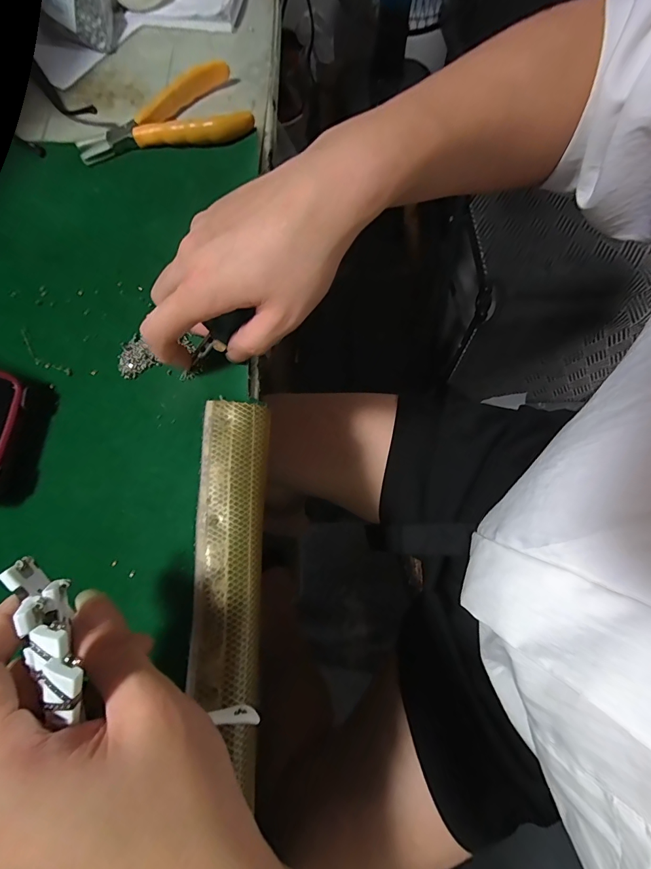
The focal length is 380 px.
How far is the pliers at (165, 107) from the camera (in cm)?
31.9
